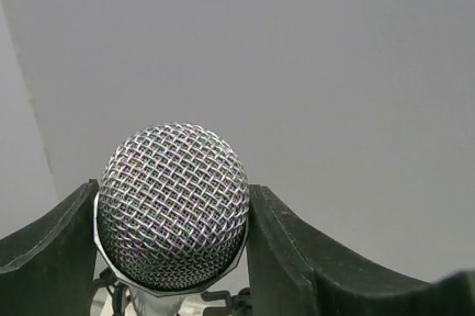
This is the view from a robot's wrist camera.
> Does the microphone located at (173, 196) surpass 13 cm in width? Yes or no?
No
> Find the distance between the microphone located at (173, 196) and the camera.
12.9 cm
